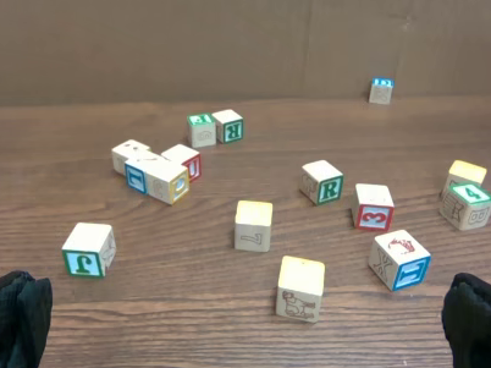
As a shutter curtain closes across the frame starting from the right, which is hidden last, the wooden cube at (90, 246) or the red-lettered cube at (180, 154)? the wooden cube
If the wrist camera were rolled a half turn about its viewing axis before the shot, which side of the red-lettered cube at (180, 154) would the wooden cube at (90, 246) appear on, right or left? right
